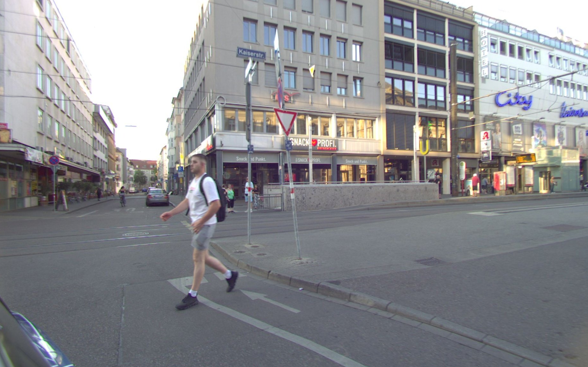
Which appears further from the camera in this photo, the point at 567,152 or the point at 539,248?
the point at 567,152

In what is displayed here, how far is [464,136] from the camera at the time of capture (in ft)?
112

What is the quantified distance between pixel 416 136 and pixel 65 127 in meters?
33.2

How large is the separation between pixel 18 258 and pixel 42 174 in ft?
87.0

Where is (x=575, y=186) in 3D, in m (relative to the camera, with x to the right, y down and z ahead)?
(27.62, 0.31, 31.33)

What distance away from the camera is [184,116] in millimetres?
42103

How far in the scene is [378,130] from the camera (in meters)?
29.5

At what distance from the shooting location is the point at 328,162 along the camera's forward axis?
2760 centimetres

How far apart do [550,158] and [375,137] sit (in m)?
17.8

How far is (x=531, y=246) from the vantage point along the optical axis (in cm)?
668

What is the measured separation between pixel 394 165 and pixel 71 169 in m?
34.1

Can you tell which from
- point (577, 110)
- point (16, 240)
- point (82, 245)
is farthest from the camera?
point (577, 110)

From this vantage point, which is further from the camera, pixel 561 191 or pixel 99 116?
pixel 99 116

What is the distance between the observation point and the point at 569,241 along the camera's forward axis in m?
6.92

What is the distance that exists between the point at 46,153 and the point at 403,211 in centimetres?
2627

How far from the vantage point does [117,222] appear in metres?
14.7

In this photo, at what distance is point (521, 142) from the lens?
125 ft

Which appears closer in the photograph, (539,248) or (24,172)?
(539,248)

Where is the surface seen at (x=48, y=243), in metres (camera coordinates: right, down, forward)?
(-7.17, 1.69, 9.31)

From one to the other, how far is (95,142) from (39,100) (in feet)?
96.9

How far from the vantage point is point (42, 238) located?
33.3ft

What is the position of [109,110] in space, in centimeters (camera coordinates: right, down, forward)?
(-3865, -1481, 6656)

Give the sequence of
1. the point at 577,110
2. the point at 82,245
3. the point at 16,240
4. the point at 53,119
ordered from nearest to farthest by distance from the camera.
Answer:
the point at 82,245, the point at 16,240, the point at 53,119, the point at 577,110
